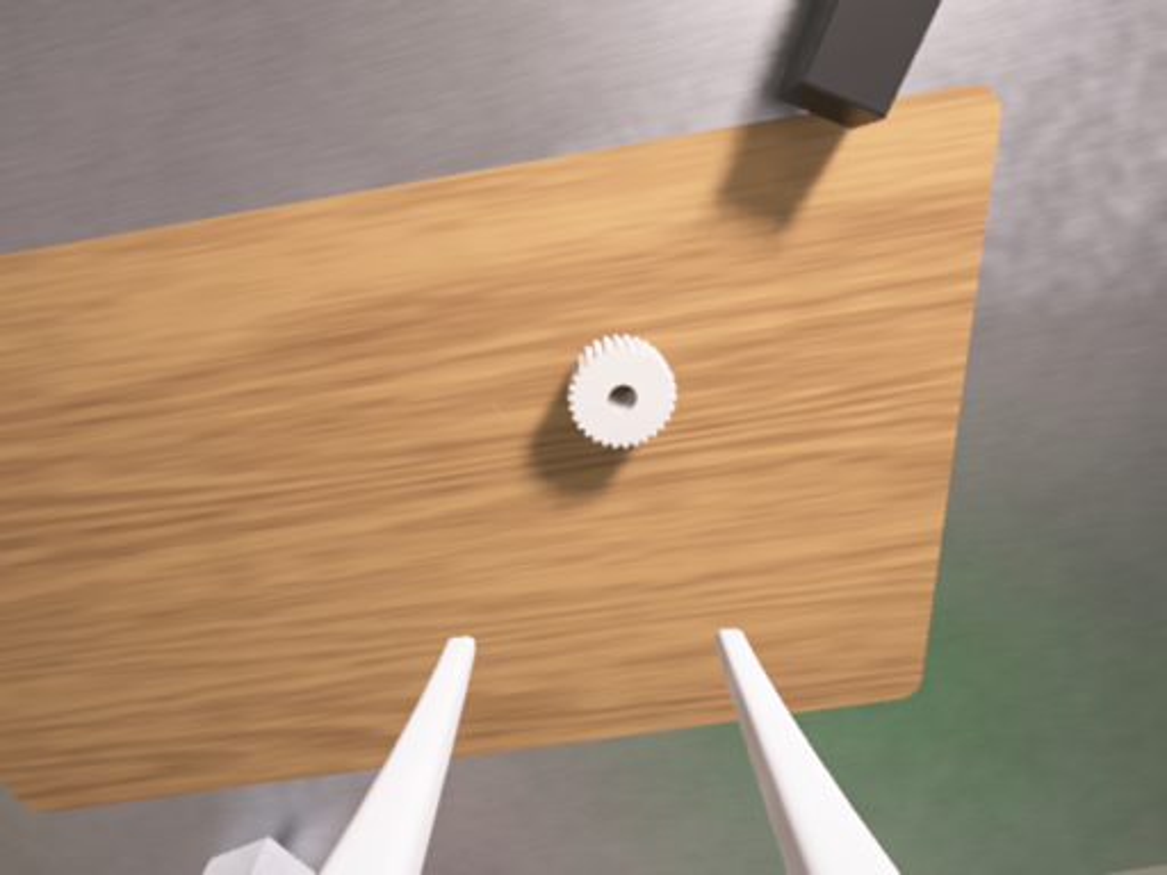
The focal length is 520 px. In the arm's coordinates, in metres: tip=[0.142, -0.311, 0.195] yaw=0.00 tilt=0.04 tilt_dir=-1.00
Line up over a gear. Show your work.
Gear: pixel (625, 409)
Going straight down, the gripper lands at: (583, 469)
Error right in the picture ≈ 0.017 m
Error up in the picture ≈ 0.032 m
Picture right, in the arm's axes = (cos(yaw), sin(yaw)) = (cos(0.00), sin(0.00)) = (1.000, 0.000)
Picture up, in the arm's axes = (-sin(yaw), cos(yaw)) = (0.000, 1.000)
Move = error right × picture right + error up × picture up = 0.017 × (1.000, 0.000) + 0.032 × (0.000, 1.000) = (0.017, 0.032) m
New position = tip + move = (0.142, -0.311) + (0.017, 0.032) = (0.159, -0.279) m
Length of the move = √(0.017² + 0.032²) = 0.036 m
Lined up before the move (within 0.02 m)? 0.036 ≥ 0.02, so no
